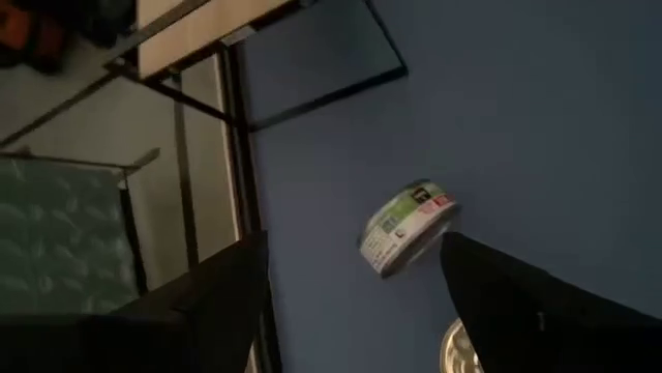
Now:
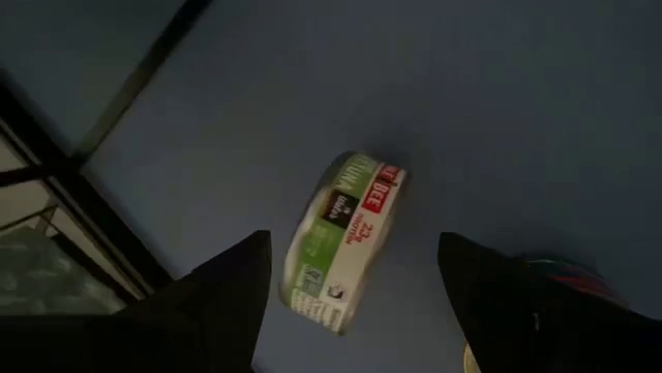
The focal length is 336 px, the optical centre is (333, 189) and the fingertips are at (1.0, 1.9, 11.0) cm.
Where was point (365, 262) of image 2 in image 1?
[423, 224]
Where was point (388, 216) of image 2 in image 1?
[443, 211]
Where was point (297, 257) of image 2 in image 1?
[388, 208]
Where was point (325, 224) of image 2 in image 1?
[411, 198]
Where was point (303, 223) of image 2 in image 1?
[400, 194]
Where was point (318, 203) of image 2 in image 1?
[410, 189]
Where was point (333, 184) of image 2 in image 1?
[421, 185]
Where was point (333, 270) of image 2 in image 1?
[405, 221]
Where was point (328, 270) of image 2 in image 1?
[402, 220]
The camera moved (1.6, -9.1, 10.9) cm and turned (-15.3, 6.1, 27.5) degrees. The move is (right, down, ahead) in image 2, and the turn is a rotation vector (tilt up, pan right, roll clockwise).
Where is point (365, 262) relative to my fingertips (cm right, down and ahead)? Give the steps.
Same point in image 1: (423, 224)
Lens distortion: small
Without the rotation = (423, 224) rotated by (15.3, -6.1, -27.5) degrees = (373, 100)
Parallax in y = 100 - 262 = -162 px
Pixels from centre = 100 - 189 = -89 px
Depth = (focal length * move down - pixels from centre * move ahead) / parallax = (336 * (-9.1) - (-89) * 10.9) / (-162) = (-3057.6 - (-970.1)) / (-162) = -2087.5 / (-162) = 12.9 cm
Right of the camera = (x - centre x) * depth / focal length = (365 - 333) * 12.9 / 336 = 1.2 cm
Down from the camera = (y - centre y) * depth / focal length = (262 - 189) * 12.9 / 336 = 2.8 cm
Offset = (right, down, depth) - fingertips = (1.2, 2.8, 12.9) - (1.0, 1.9, 11.0) = (0.2, 0.9, 1.9) cm
Between the fingers? no
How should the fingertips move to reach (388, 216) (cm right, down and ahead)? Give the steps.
Same point in image 1: (443, 211)
Lens distortion: small
Without the rotation = (443, 211) rotated by (15.3, -6.1, -27.5) degrees = (385, 78)
Parallax in y = 78 - 216 = -138 px
Pixels from centre = 78 - 189 = -111 px
Depth = (focal length * move down - pixels from centre * move ahead) / parallax = (336 * (-9.1) - (-111) * 10.9) / (-138) = (-3057.6 - (-1209.9)) / (-138) = -1847.7 / (-138) = 13.4 cm
Right of the camera = (x - centre x) * depth / focal length = (388 - 333) * 13.4 / 336 = 2.2 cm
Down from the camera = (y - centre y) * depth / focal length = (216 - 189) * 13.4 / 336 = 1.1 cm
Offset = (right, down, depth) - fingertips = (2.2, 1.1, 13.4) - (1.0, 1.9, 11.0) = (1.2, -0.8, 2.4) cm
Between the fingers? no
